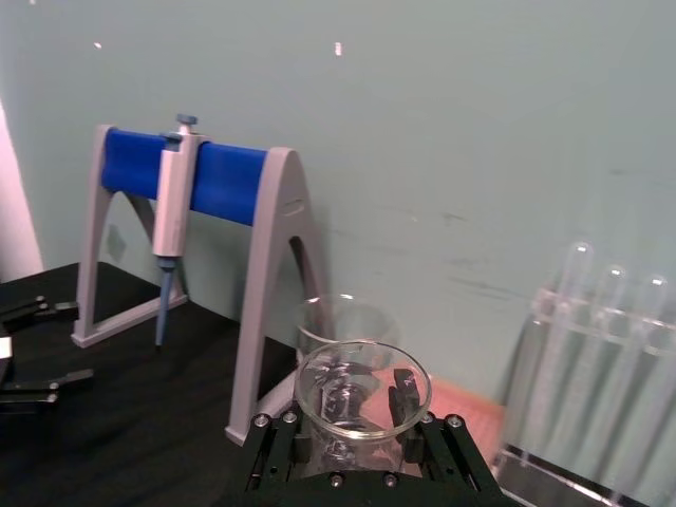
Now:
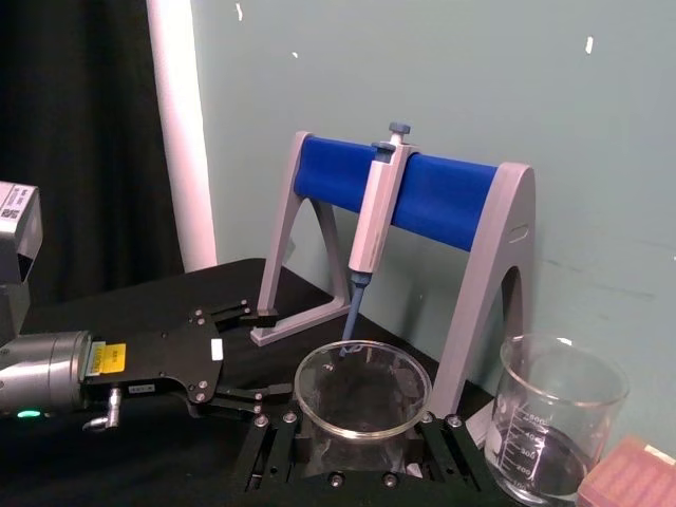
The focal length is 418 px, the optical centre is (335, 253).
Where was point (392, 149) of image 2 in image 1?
[179, 138]
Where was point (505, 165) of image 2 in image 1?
[273, 149]
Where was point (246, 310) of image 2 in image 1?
[42, 305]
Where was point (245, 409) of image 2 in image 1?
[39, 400]
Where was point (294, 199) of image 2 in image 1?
[103, 193]
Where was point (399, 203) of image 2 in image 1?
[196, 189]
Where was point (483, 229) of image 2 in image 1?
[260, 206]
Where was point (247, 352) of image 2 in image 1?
[69, 355]
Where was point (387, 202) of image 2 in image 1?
[181, 188]
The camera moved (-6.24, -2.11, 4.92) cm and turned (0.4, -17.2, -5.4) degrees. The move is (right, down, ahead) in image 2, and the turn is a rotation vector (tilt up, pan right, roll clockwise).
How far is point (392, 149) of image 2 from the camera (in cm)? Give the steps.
In image 1: (179, 138)
Lens distortion: small
Without the rotation = (179, 138) rotated by (-0.4, 17.2, 5.4) degrees = (322, 140)
Disparity in x = 322 - 392 = -70 px
Pixels from centre = 322 - 335 = -13 px
Depth = (focal length * move right - pixels from centre * move ahead) / disparity = (418 * (-6.24) - (-13) * 4.92) / (-70) = (-2608.32 - (-63.96)) / (-70) = -2544.36 / (-70) = 36.3 cm
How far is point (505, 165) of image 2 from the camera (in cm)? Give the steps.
In image 1: (273, 149)
Lens distortion: small
Without the rotation = (273, 149) rotated by (-0.4, 17.2, 5.4) degrees = (409, 152)
Disparity in x = 409 - 505 = -96 px
Pixels from centre = 409 - 335 = 74 px
Depth = (focal length * move right - pixels from centre * move ahead) / disparity = (418 * (-6.24) - 74 * 4.92) / (-96) = (-2608.32 - 364.08) / (-96) = -2972.4 / (-96) = 31.0 cm
